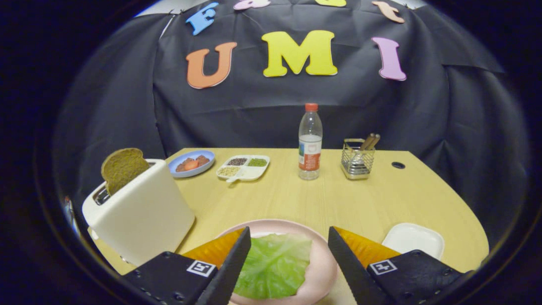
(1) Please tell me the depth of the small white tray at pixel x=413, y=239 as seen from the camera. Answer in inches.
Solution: 6.5 in
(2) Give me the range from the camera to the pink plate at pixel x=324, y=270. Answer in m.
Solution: 0.163 m
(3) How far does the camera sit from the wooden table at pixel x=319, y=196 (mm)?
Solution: 375 mm
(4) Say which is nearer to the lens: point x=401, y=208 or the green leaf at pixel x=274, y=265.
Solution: the green leaf at pixel x=274, y=265
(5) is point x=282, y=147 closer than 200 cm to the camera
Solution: yes
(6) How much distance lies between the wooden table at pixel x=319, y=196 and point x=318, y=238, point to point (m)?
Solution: 0.169 m
